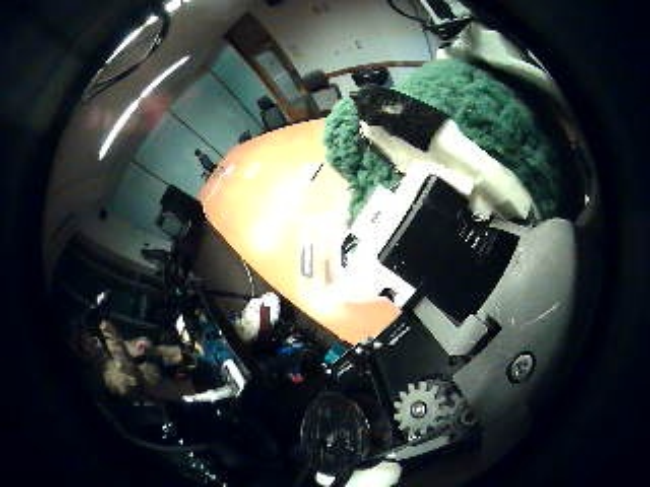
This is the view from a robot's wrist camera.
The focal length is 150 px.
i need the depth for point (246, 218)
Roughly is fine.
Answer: 105 centimetres
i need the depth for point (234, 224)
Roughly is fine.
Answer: 110 centimetres
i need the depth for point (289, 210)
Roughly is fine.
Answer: 87 centimetres
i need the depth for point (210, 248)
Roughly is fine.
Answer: 274 centimetres
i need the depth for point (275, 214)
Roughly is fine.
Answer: 92 centimetres
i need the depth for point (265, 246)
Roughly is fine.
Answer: 84 centimetres
